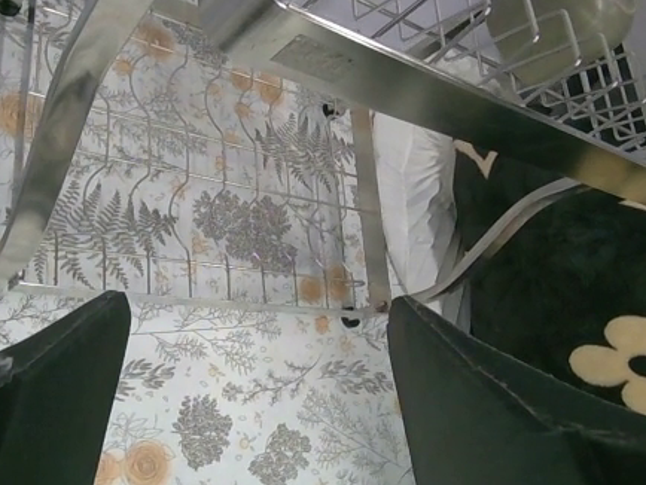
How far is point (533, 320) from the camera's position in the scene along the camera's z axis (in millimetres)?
664

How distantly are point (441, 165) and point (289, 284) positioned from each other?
1.030ft

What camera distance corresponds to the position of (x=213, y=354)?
21.07 inches

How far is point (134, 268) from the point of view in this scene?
0.506 meters

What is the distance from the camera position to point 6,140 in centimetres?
45.8

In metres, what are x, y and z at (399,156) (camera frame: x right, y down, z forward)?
(0.100, -0.114, 0.782)

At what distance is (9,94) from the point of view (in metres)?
0.469

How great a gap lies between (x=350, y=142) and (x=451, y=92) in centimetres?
52.7

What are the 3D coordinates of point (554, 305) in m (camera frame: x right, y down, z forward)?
(0.248, 0.068, 0.651)

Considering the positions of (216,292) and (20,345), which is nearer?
(20,345)

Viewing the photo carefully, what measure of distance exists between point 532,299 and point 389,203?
200 mm

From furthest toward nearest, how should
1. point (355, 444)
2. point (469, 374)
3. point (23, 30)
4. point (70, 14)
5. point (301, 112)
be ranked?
point (301, 112) → point (355, 444) → point (70, 14) → point (23, 30) → point (469, 374)

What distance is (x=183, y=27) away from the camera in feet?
2.014

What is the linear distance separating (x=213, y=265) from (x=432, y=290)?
0.211 meters

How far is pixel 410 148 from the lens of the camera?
0.802 meters

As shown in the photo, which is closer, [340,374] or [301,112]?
[340,374]

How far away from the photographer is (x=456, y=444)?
0.099 meters

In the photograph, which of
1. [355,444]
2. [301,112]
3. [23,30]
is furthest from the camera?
[301,112]

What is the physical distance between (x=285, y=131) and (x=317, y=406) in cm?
31.0

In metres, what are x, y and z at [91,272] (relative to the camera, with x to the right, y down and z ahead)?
(-0.198, 0.026, 0.478)

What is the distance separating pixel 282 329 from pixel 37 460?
50.9cm

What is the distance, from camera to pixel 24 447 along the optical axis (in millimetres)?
84

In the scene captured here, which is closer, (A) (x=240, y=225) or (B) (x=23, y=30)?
(B) (x=23, y=30)
